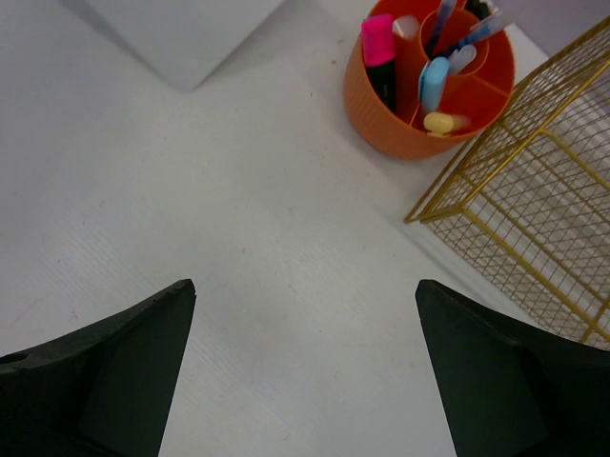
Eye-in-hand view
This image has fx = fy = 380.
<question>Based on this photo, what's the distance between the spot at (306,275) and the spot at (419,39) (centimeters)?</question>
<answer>23.7 cm.</answer>
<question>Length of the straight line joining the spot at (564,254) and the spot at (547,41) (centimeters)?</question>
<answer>25.8 cm.</answer>
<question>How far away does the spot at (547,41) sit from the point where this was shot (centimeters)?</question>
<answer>44.8 cm.</answer>
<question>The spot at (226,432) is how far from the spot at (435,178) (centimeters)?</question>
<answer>34.2 cm.</answer>
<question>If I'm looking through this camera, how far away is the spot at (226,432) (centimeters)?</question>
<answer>35.7 cm.</answer>
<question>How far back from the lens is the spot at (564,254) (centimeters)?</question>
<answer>42.9 cm.</answer>
